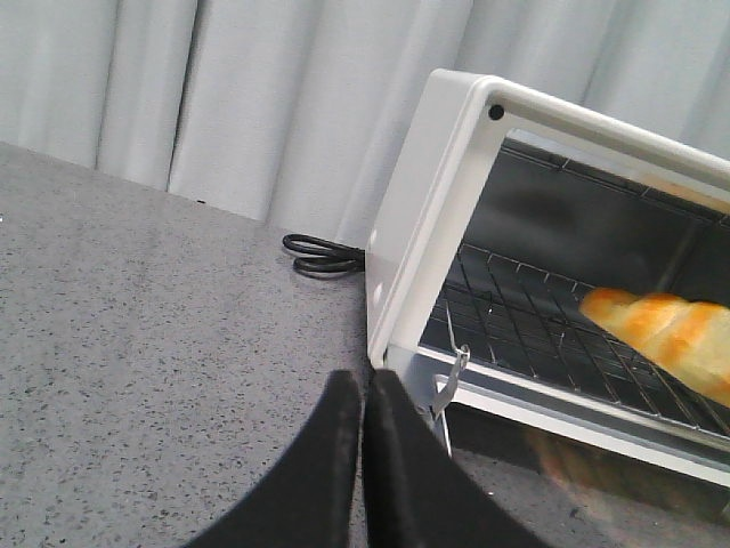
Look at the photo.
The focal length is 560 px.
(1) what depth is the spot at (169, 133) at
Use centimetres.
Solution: 59.5 cm
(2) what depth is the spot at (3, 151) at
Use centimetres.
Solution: 58.6 cm
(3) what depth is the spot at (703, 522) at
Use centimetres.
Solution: 35.4 cm
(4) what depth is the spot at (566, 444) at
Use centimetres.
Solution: 39.4 cm
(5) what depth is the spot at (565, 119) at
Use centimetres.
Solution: 30.3 cm
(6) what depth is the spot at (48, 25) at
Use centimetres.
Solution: 56.5 cm
